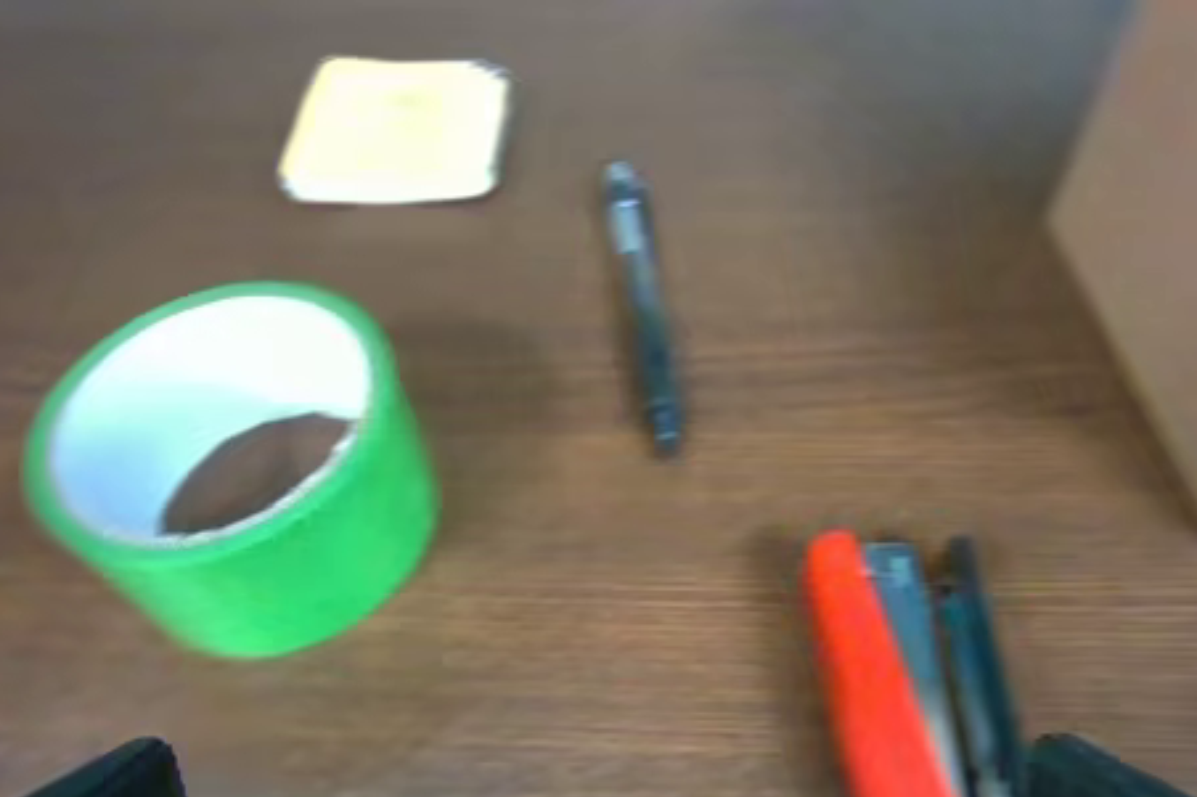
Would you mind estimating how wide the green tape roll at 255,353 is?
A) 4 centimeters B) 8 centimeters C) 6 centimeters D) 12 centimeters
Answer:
B)
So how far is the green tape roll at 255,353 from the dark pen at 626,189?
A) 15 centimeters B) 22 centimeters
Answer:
A)
